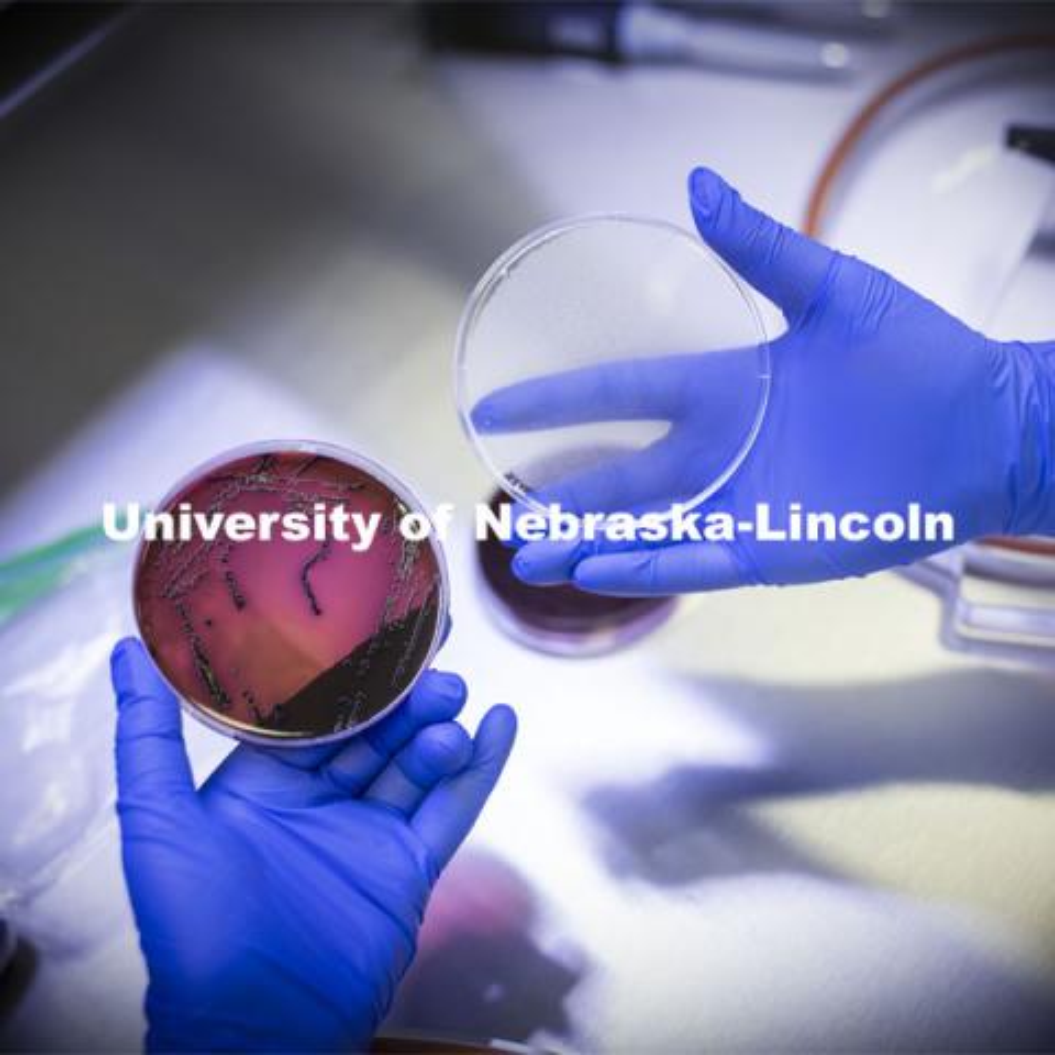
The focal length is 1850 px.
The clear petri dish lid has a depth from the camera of 0.562m.
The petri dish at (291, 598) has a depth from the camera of 0.517m.
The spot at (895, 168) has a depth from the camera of 0.650m.
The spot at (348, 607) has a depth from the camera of 0.518m.
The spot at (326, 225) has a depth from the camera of 0.648m.
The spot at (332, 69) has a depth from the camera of 0.687m.
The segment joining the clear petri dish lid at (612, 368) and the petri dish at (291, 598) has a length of 0.123m.
